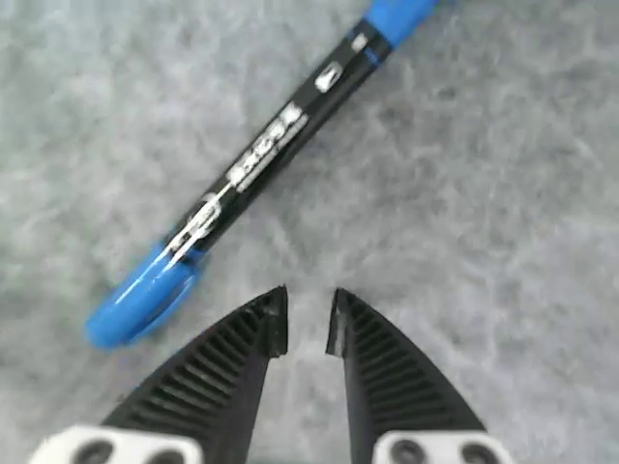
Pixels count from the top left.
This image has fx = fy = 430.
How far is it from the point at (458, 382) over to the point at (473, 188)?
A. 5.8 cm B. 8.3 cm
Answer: A
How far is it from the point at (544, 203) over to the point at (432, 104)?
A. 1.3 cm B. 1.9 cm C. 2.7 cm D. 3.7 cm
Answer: D
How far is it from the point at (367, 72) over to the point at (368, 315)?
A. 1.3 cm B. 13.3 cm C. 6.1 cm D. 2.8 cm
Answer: C
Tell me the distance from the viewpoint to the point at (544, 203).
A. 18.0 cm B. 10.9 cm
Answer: B
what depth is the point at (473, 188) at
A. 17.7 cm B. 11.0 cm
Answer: B
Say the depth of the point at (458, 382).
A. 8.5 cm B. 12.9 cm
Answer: B
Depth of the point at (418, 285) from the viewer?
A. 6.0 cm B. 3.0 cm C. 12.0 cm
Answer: C
